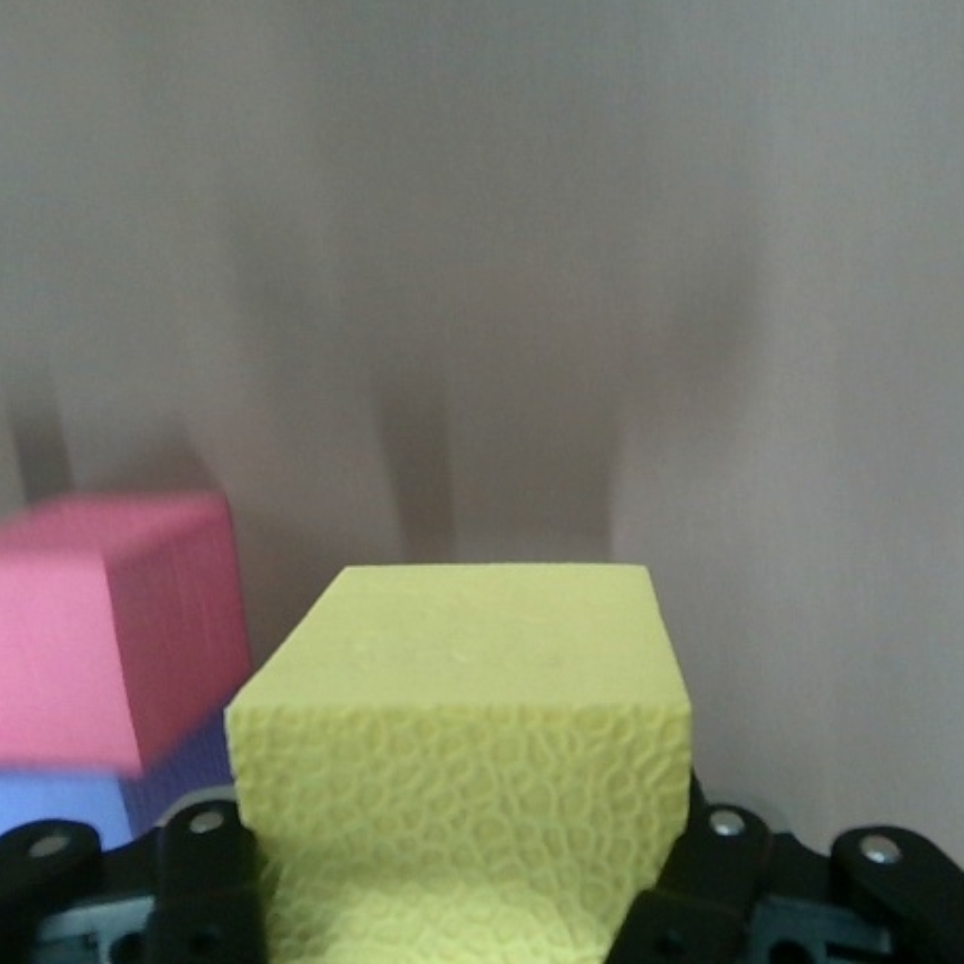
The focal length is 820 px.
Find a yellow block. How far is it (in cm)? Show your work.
Location: (460, 743)
Endpoints: (233, 764), (688, 764)
Apparent span = 688 - 233 = 455 px
Real span ≈ 5.9 cm
Distance from the camera = focal length * real span / apparent span = 820 * 5.9 / 455 = 10.6 cm
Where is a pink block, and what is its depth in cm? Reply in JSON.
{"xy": [81, 621], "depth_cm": 21.0}
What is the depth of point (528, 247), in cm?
22.5
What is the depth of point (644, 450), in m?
0.233
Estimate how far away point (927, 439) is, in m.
0.220
